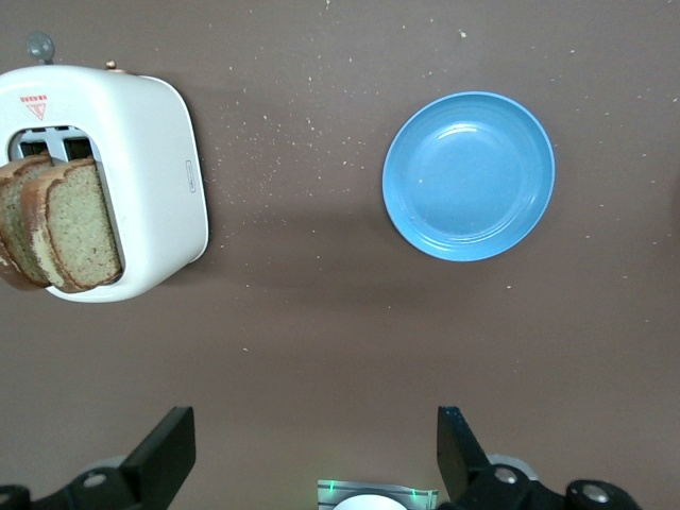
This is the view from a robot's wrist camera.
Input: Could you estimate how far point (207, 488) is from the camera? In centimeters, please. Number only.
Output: 69.8
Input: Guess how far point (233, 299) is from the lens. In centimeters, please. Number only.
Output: 58.2
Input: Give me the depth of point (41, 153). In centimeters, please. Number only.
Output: 38.3
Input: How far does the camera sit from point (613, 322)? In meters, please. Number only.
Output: 0.551
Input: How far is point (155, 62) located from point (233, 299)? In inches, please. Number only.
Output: 12.4
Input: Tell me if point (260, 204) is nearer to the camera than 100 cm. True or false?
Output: true
